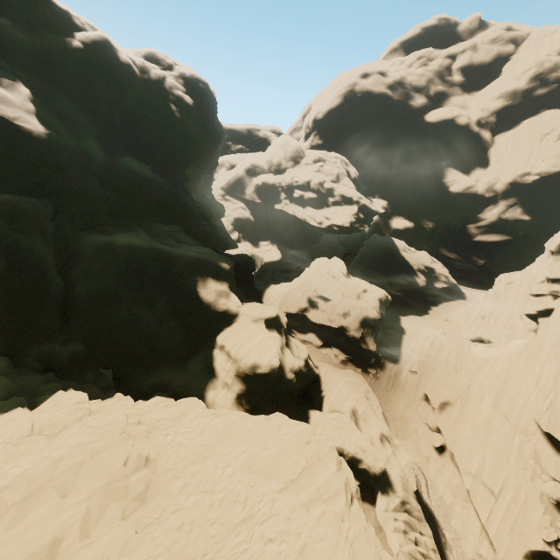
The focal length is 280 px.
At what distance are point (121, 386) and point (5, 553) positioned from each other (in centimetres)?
1304

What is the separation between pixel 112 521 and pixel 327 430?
571 inches

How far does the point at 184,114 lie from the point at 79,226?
20.2 meters

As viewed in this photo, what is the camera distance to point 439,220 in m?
79.9

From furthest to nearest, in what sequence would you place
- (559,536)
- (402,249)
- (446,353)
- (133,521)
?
1. (402,249)
2. (446,353)
3. (559,536)
4. (133,521)

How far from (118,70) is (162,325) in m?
30.6

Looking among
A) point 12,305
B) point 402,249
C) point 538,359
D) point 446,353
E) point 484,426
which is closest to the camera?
point 12,305

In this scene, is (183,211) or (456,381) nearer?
(456,381)

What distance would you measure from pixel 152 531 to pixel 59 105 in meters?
33.9

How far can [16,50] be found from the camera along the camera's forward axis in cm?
2502

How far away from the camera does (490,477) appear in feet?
77.6

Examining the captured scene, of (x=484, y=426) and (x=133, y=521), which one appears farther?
(x=484, y=426)

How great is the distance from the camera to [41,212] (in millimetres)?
21703

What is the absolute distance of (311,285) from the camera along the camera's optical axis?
146 ft

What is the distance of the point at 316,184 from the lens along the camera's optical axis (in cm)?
6056

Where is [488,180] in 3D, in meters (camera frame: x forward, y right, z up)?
(74.38, 55.43, 26.38)

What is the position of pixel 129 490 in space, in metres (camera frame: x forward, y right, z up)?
(12.80, -6.86, -9.62)

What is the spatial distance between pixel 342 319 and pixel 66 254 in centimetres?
3235

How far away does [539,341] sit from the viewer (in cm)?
3272

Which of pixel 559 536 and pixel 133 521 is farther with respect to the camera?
pixel 559 536

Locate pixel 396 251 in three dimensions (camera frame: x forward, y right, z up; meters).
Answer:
(61.00, 25.45, 6.20)

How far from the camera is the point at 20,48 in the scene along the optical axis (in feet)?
83.1

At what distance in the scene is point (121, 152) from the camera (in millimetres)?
31453
